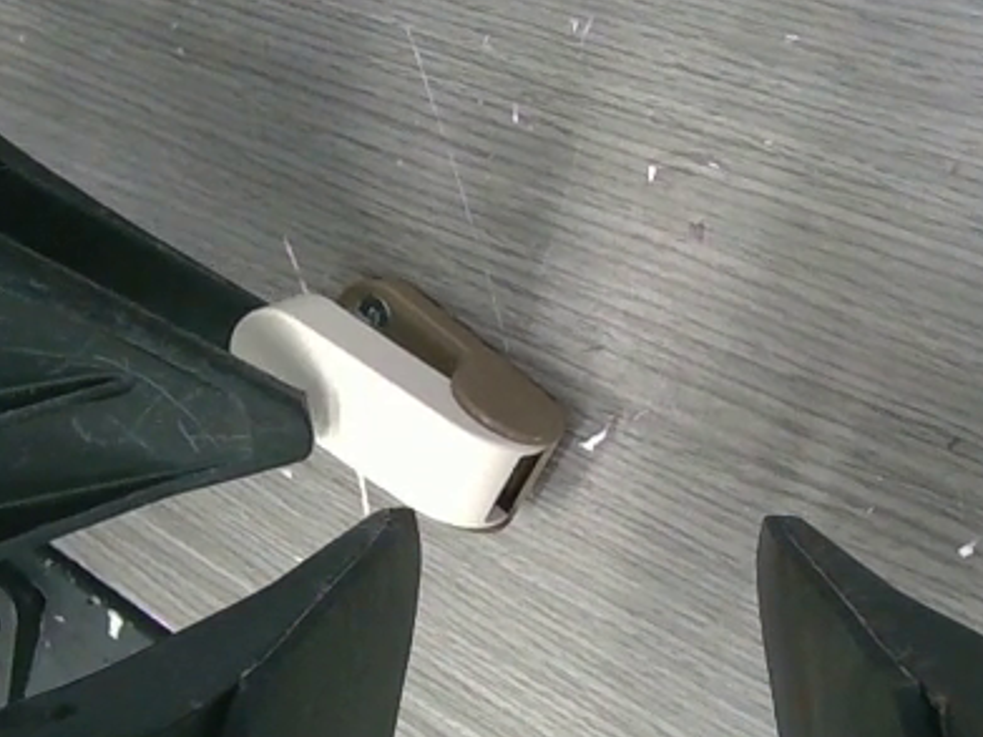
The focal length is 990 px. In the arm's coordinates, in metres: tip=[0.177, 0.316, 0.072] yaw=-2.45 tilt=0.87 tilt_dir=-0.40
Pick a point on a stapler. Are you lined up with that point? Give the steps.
Stapler: at (416, 401)
Spot straight below the gripper: (729, 474)
Gap right in the image ≈ -0.052 m
Gap up in the image ≈ 0.016 m
Image right, in the arm's axes = (cos(yaw), sin(yaw)) = (cos(-2.45), sin(-2.45)) = (-0.770, -0.638)
Image up, in the arm's axes = (-sin(yaw), cos(yaw)) = (0.638, -0.770)
Move = gap right * image right + gap up * image up = -0.052 * (-0.770, -0.638) + 0.016 * (0.638, -0.770) = (0.050, 0.021) m
Target = tip + move = (0.177, 0.316) + (0.050, 0.021) = (0.227, 0.337) m
Length of the move = sqrt(0.050^2 + 0.021^2) = 0.054 m
Lined up (within 0.02 m)? 0.054 >= 0.02, so no
